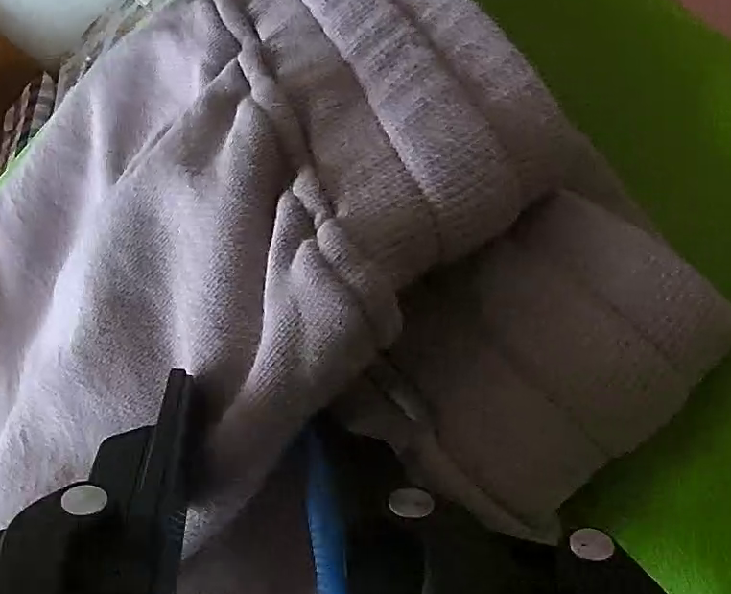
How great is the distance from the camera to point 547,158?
0.369ft

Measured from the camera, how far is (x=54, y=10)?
4.161ft

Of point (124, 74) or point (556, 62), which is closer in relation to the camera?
point (556, 62)

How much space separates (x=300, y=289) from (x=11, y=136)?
1444 mm

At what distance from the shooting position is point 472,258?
120 millimetres

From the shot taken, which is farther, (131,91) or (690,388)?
(131,91)

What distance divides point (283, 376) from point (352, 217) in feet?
0.10

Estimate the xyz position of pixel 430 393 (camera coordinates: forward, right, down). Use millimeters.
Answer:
(112, 13, 18)

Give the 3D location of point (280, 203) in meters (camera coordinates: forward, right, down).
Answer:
(0.122, -0.018, -0.019)

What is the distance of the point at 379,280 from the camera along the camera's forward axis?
10.6 cm

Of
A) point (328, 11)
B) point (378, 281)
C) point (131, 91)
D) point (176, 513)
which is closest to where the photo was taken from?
point (176, 513)

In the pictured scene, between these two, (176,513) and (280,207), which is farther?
(280,207)

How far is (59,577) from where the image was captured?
60 millimetres

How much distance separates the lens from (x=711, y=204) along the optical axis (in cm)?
10.7

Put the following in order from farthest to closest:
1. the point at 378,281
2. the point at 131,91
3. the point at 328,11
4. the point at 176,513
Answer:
the point at 131,91 → the point at 328,11 → the point at 378,281 → the point at 176,513

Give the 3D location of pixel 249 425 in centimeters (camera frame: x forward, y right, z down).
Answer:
(10.2, -2.0, 2.3)

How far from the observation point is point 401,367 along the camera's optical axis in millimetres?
116

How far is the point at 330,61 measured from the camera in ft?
0.44

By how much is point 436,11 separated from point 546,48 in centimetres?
4.0

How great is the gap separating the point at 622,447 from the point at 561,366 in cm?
2.0

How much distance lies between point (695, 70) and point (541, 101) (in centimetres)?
4.8

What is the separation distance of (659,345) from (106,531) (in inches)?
3.66

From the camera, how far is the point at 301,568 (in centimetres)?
10.7
